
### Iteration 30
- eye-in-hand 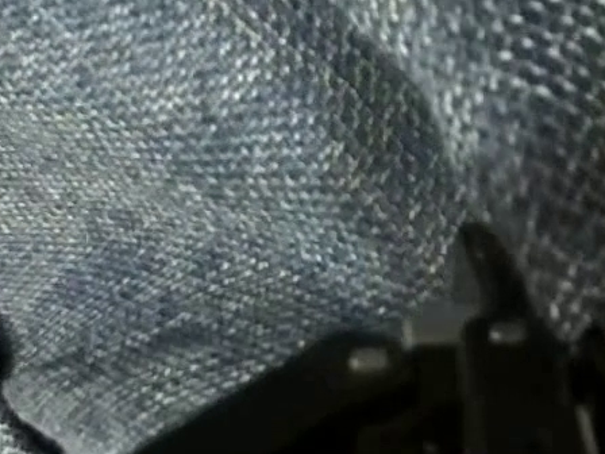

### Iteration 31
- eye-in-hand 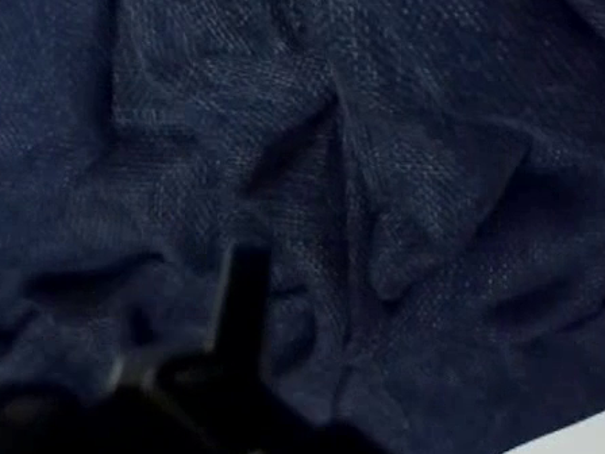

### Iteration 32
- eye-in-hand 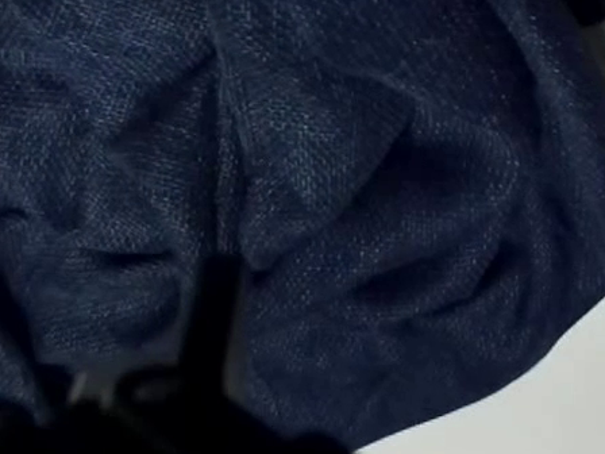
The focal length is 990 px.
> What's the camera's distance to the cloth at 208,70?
44.1 centimetres
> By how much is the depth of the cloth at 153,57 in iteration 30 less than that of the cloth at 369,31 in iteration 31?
10.6 centimetres
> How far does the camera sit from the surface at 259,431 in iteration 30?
10.7 centimetres
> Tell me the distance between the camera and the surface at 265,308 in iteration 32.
52.1 centimetres
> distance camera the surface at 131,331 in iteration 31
56.2 centimetres
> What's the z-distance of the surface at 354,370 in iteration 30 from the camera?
11.8 centimetres
